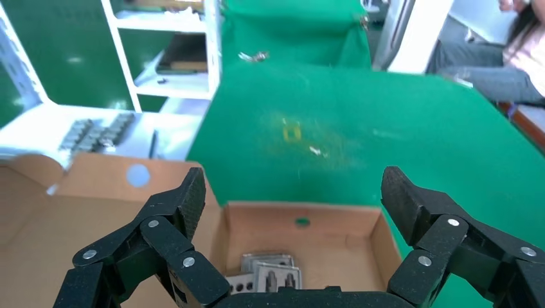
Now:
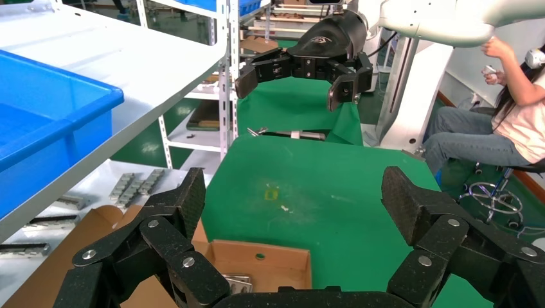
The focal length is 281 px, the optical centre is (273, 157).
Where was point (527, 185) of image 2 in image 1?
[523, 127]
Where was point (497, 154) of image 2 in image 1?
[509, 88]
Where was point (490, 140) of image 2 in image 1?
[504, 73]
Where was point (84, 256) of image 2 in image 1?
on the gripper
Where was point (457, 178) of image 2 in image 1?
hidden
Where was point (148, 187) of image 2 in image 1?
[112, 135]
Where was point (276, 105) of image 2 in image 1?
[267, 33]
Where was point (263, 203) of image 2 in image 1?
[284, 145]
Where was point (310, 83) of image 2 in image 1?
[308, 6]
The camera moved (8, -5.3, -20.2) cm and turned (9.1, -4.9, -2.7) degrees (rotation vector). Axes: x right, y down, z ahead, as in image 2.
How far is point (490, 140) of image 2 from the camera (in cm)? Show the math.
Same point in image 1: (504, 73)
Lens distortion: small
Corrected for the turn = (504, 73) rotated by (-9.1, 4.9, 2.7) degrees = (542, 127)
Shift in x = 542 - 490 = 52 px
Pixels from centre = 542 - 273 = 269 px
Depth = (focal length * move right - pixels from centre * move ahead) / shift = (281 * 8 - 269 * (-20.2)) / 52 = (2248 - (-5433.8)) / 52 = 7681.8 / 52 = 147.7 cm
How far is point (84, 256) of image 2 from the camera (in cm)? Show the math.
Same point in image 1: it moves with the camera, so can't triangulate
Estimated depth ≈ 9.2 cm
